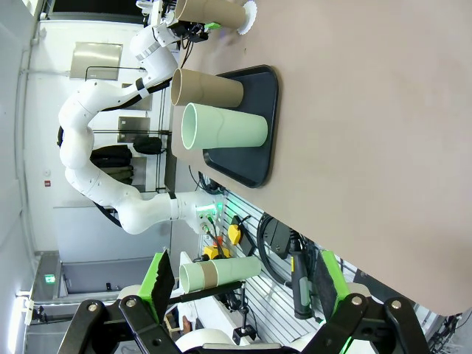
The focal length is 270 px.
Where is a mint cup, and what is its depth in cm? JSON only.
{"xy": [210, 127], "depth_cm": 46.0}
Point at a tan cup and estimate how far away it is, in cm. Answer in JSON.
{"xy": [192, 86], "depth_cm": 54.1}
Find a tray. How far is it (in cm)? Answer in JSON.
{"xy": [246, 165], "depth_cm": 61.0}
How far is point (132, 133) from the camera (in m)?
4.128
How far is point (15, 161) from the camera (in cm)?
302.7
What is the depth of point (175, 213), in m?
1.022
